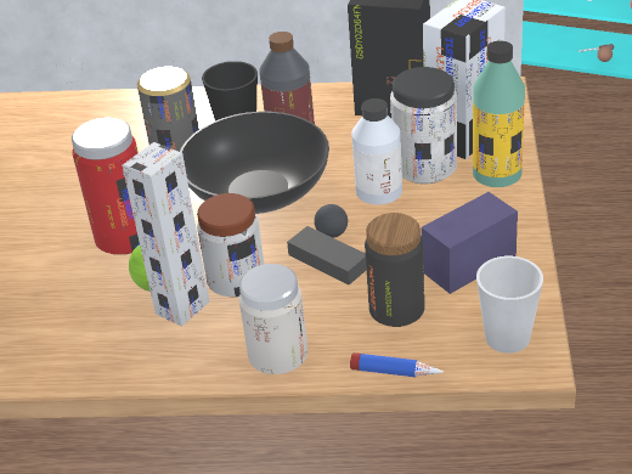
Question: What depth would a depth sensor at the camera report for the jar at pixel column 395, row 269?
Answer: 1.17 meters

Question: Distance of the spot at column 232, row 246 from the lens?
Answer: 1.24 meters

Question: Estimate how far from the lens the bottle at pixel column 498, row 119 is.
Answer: 1.35 meters

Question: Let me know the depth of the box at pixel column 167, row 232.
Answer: 1.18 meters

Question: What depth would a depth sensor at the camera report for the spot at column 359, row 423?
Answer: 2.22 meters

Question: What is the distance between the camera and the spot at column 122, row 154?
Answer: 1.29 meters

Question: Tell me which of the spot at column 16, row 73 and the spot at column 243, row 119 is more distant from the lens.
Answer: The spot at column 16, row 73

